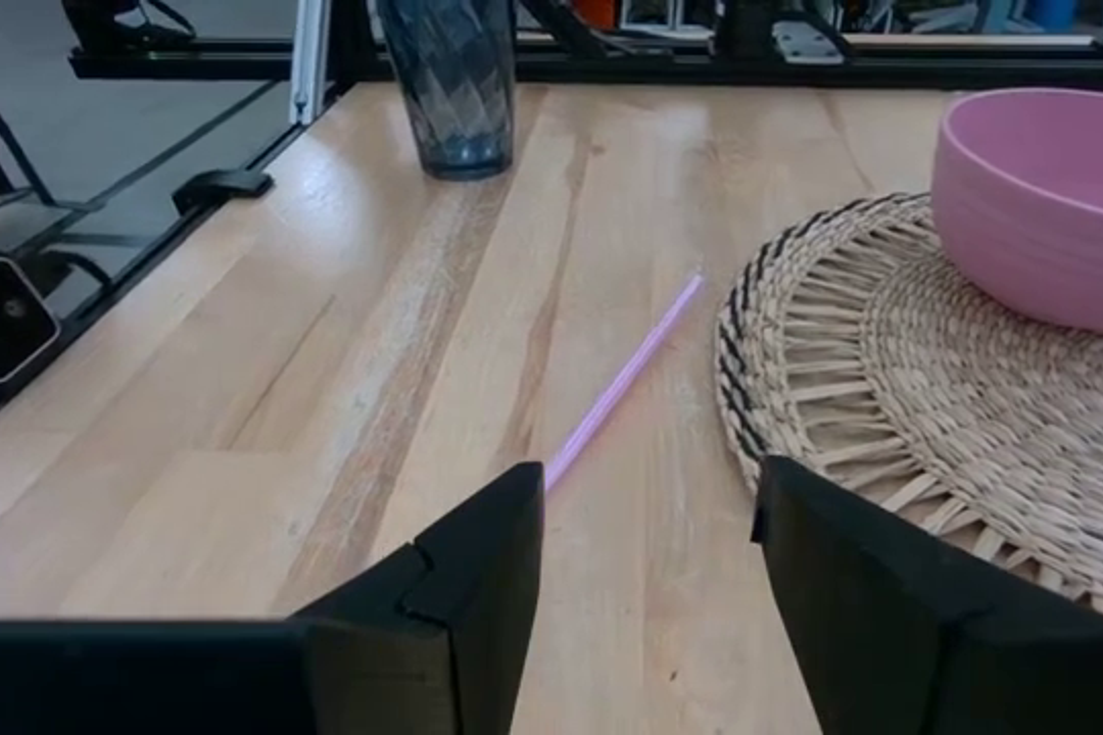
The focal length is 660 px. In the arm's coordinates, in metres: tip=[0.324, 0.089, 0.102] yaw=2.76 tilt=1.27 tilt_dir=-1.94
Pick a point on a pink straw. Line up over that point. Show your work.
Pink straw: pixel (621, 382)
Going straight down, the gripper lands: below the image
Error right in the image ≈ 0.002 m
Error up in the image ≈ 0.149 m
Image right, in the arm's axes = (cos(yaw), sin(yaw)) = (cos(2.76), sin(2.76)) = (-0.928, 0.372)
Image up, in the arm's axes = (-sin(yaw), cos(yaw)) = (-0.372, -0.928)
Move = error right · image right + error up · image up = 0.002 · (-0.928, 0.372) + 0.149 · (-0.372, -0.928) = (-0.057, -0.138) m
Goal = tip + move = (0.324, 0.089) + (-0.057, -0.138) = (0.267, -0.049) m
Distance to move = √((-0.057)² + (-0.138)²) = 0.149 m
Lined up already (within 0.02 m)? 0.149 ≥ 0.02, so no
